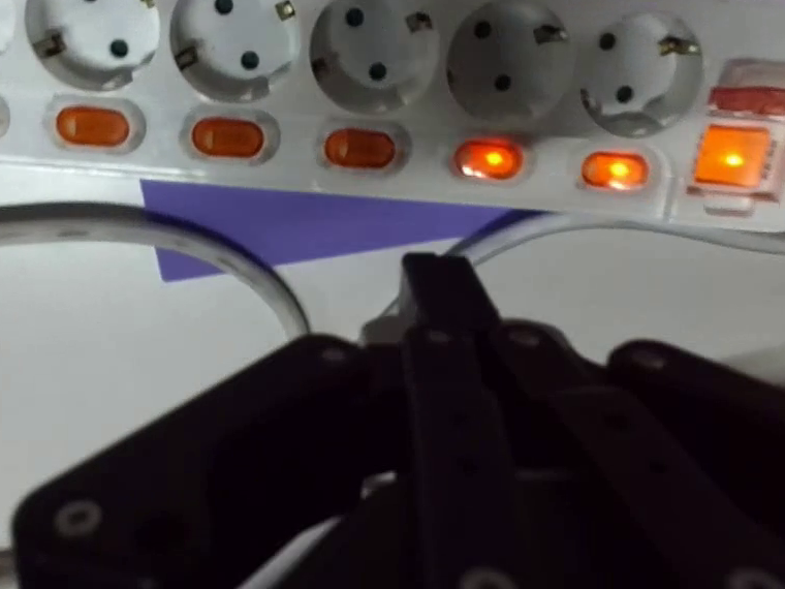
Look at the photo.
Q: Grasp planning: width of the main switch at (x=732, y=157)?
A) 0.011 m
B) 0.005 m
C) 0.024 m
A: C
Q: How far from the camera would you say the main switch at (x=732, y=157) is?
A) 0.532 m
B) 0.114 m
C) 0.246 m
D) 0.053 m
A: C
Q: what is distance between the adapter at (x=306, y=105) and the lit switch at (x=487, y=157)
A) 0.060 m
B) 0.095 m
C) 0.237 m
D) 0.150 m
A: A
